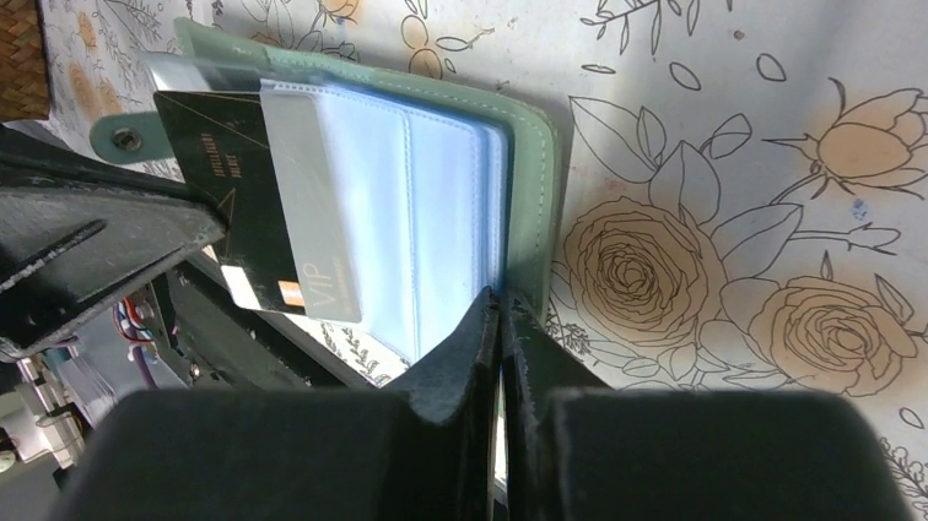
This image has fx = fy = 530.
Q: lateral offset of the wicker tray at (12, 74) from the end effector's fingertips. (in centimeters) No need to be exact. Left 30 cm
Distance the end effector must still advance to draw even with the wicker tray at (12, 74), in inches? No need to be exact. 8 in
